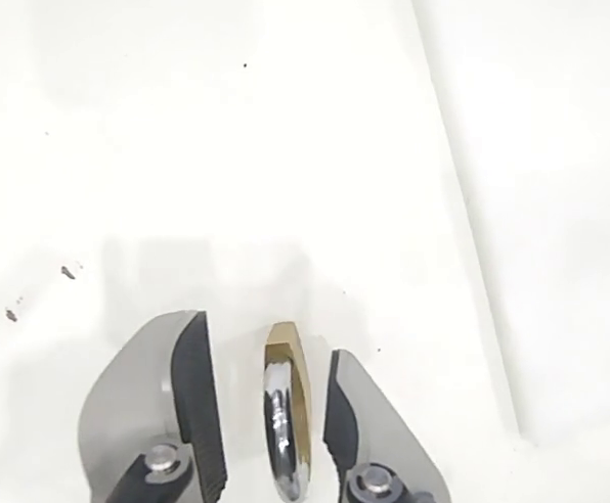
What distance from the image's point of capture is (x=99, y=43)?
0.16m

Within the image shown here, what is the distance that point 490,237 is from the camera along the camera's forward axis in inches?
7.15

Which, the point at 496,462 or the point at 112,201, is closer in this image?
the point at 112,201

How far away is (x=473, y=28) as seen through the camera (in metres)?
0.18

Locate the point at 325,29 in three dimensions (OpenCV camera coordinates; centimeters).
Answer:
(0.6, -6.9, 17.3)

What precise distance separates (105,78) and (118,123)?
0.044 ft

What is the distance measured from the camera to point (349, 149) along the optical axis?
174mm

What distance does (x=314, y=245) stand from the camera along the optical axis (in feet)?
0.57

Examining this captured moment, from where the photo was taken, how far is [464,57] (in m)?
0.18

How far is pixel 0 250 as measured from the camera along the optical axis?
157mm

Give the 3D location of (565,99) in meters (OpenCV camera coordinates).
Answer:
(0.090, -0.052, 0.185)

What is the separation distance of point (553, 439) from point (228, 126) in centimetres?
17.1

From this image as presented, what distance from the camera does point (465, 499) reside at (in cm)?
18.4

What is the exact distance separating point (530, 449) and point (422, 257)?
0.09m

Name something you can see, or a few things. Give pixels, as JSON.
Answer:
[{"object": "lock", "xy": [287, 425]}]

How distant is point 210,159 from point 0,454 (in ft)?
0.41

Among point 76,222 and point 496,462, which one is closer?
point 76,222
